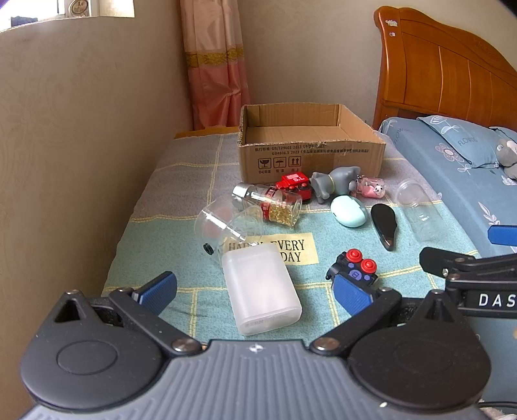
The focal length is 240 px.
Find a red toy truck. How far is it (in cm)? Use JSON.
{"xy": [297, 183], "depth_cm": 36.0}
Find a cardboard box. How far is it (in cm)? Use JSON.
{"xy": [280, 148], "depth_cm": 35.6}
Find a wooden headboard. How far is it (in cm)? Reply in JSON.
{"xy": [437, 67], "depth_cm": 79.4}
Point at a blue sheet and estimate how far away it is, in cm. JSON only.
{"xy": [426, 151], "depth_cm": 73.8}
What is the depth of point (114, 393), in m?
0.037
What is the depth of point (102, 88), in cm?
34.0
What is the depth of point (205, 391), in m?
0.043
